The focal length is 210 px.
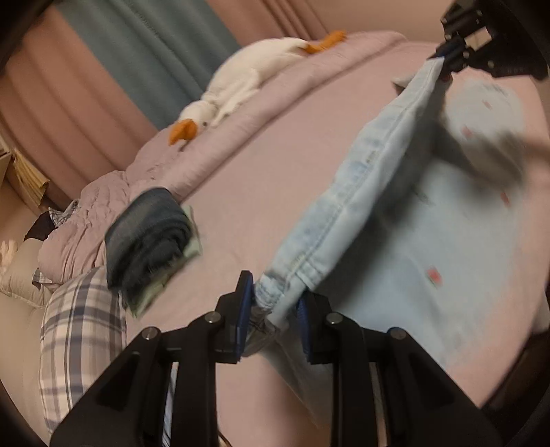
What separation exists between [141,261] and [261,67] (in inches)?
28.38

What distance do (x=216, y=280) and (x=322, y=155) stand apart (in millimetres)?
277

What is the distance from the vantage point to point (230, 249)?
0.330 m

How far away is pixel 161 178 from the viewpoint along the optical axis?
52.3 centimetres

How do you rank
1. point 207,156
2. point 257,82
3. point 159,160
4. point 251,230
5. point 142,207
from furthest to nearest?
point 159,160 > point 257,82 > point 207,156 > point 142,207 > point 251,230

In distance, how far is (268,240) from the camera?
0.301 meters

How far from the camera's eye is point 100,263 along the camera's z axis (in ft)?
1.493

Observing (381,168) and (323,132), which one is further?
(323,132)

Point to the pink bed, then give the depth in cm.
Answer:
[261,179], 40.6 cm

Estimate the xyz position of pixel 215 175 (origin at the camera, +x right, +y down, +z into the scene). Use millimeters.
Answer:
(-159, -127, 526)

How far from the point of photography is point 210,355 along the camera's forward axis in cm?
6.1

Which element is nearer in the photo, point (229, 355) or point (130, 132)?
point (229, 355)

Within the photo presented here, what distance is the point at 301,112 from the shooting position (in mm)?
502

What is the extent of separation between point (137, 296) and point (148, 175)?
1.872 ft

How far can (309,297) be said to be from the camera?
0.098 metres

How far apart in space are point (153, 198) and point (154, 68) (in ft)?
3.435

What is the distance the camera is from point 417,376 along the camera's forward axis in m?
0.045

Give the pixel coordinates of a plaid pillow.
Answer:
[79, 330]

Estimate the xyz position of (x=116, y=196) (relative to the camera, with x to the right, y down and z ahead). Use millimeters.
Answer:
(-699, -120, 726)
